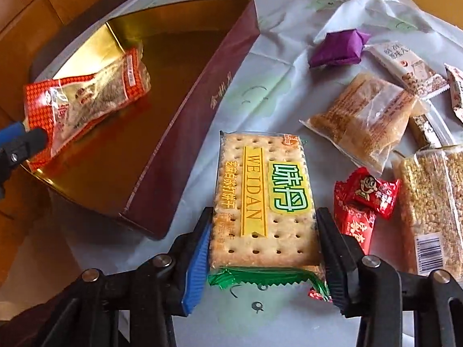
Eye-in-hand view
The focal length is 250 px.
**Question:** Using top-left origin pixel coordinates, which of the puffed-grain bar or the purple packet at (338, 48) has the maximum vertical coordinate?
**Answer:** The puffed-grain bar.

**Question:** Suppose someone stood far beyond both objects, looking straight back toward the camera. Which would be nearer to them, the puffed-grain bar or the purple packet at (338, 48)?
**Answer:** The purple packet.

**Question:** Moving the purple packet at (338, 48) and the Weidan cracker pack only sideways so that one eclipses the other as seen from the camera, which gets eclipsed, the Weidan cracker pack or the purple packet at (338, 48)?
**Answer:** The purple packet.

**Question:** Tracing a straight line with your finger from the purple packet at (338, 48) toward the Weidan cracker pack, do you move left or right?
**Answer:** Left.

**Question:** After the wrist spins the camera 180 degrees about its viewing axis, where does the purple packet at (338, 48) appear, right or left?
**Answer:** Left.

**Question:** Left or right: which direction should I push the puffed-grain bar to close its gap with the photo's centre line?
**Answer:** Left.

